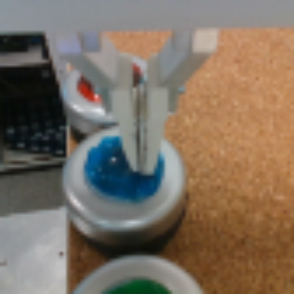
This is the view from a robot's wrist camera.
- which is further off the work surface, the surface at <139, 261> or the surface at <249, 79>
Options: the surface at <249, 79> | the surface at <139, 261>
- the surface at <139, 261>
